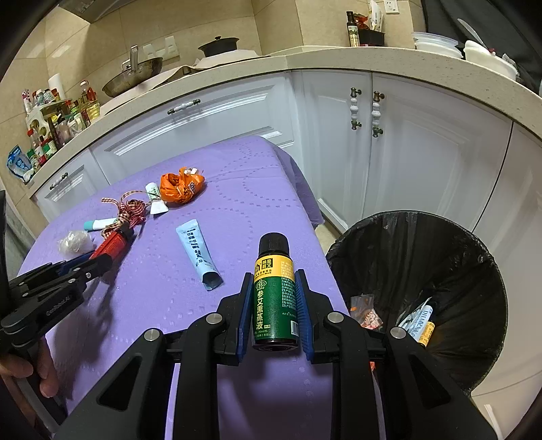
Q: Of the surface at x=371, y=139 and the black-lined bin seen at x=420, y=237, which sits deeper in the scene? Return JSON.
A: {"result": "surface at x=371, y=139"}
Q: Judge whether the surface at x=103, y=255 lies more than 10 inches away from the camera. Return JSON.
A: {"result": false}
Q: Is the surface at x=113, y=268 less than 14 inches away from where the picture was taken? Return JSON.
A: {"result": true}
Q: Report the depth value at the surface at x=322, y=66. Measure in inches. Return JSON.
A: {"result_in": 18.2}
Q: Checking: how far is the surface at x=160, y=94 from my camera right now? Measure in inches. Return JSON.
A: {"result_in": 20.1}
Q: What is the distance between the camera and the surface at x=320, y=353? Measure in inches. Return JSON.
A: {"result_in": 2.5}
Q: distance camera the surface at x=179, y=83
Measure in inches. Return JSON.
A: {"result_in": 20.2}
